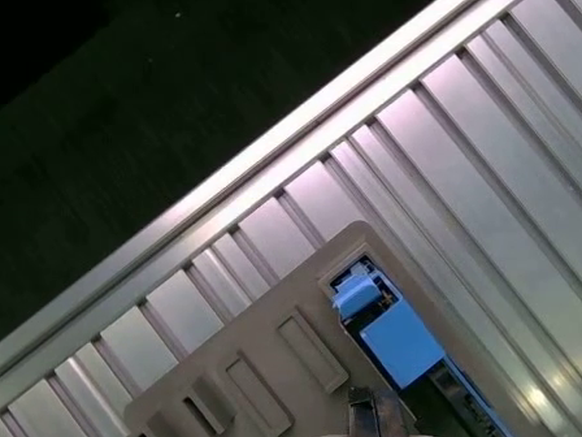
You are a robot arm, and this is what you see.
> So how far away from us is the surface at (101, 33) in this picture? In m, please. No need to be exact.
Around 1.2 m.
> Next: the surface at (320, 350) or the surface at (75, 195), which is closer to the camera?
The surface at (320, 350).
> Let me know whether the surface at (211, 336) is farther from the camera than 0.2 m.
Yes.
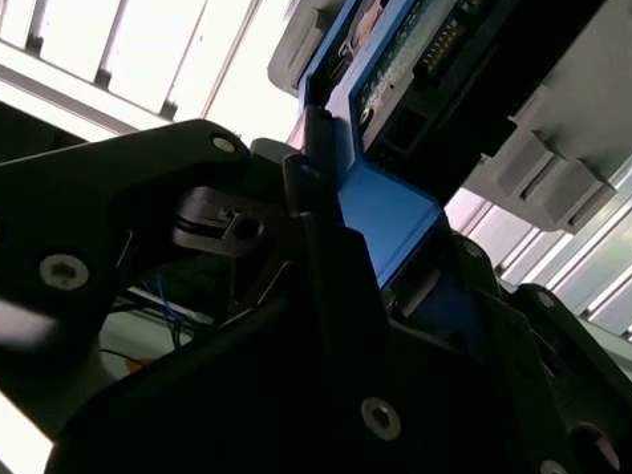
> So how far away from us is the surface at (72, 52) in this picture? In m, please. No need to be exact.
Around 0.3 m.
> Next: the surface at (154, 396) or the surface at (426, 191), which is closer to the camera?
The surface at (154, 396).
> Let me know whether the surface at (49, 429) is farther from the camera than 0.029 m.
Yes.
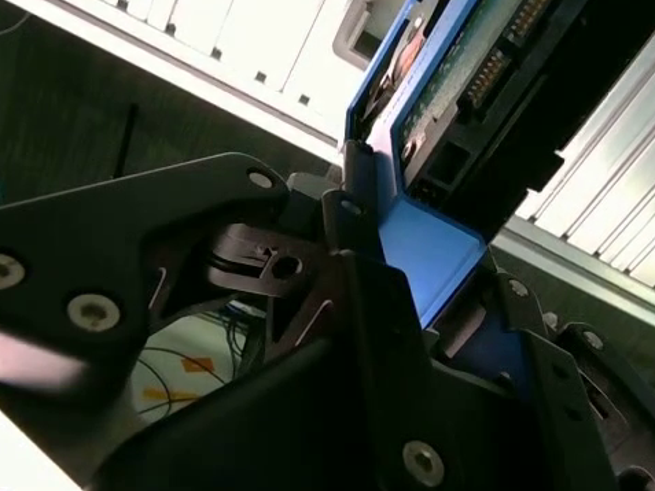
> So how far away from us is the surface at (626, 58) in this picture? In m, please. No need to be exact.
Around 0.1 m.
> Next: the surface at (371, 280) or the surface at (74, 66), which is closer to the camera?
The surface at (371, 280).
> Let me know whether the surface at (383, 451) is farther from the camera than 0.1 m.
No.
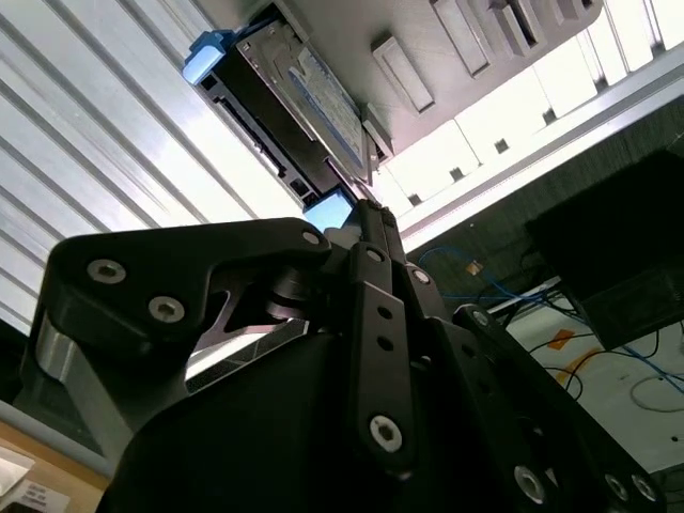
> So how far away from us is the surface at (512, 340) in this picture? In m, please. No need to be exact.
Around 0.1 m.
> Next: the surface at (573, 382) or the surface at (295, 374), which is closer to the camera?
The surface at (295, 374).
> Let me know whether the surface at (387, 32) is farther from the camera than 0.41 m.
No.
